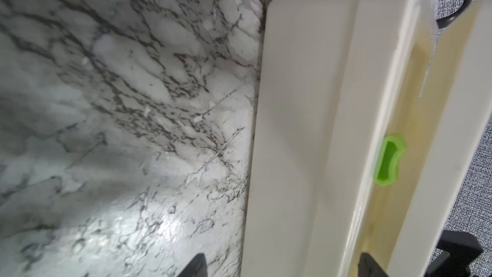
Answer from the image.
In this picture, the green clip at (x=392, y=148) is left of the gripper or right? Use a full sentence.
Compared with the jaws, the green clip at (x=392, y=148) is off to the right.
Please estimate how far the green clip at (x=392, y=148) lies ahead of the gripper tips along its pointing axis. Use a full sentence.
Along the tool axis, the green clip at (x=392, y=148) sits beyond the tool tip by 0.026 m.
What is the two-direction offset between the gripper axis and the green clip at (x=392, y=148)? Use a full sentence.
Aligning the claw with the green clip at (x=392, y=148) in gripper coordinates takes 0.052 m right and 0.038 m up.
